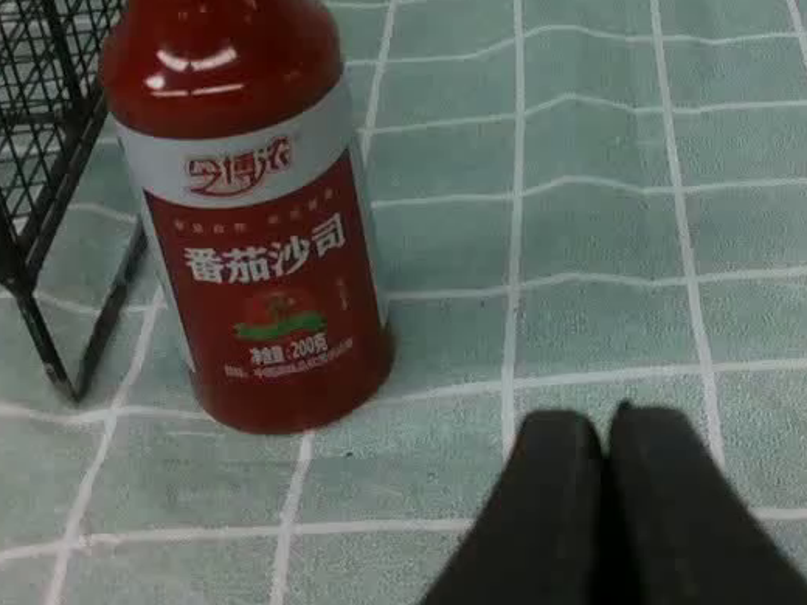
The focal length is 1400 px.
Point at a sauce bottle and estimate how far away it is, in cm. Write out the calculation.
Location: (235, 93)
Edges: (106, 87), (333, 22)
Size in pixels = sqrt((333 - 106)**2 + (87 - 22)**2) = 236 px
True size ~ 4.9 cm
Depth = focal length * true size / size in pixels = 1400 * 4.9 / 236 = 29.1 cm
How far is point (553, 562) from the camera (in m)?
0.088
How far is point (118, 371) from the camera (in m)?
0.361
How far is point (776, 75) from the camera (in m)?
0.456
